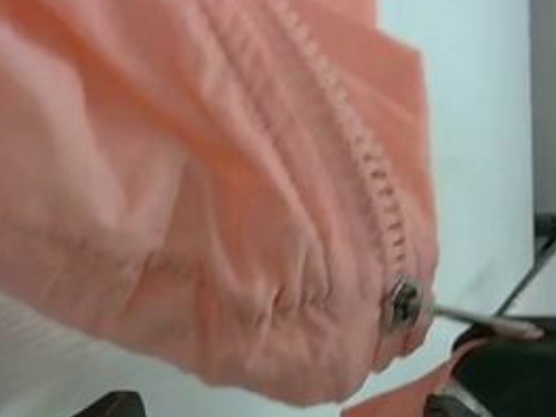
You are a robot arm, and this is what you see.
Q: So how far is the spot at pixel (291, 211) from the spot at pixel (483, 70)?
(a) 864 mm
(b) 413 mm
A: b
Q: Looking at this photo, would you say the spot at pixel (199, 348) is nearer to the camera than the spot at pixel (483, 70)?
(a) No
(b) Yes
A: b
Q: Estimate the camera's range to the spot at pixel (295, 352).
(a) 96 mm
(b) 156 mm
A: b
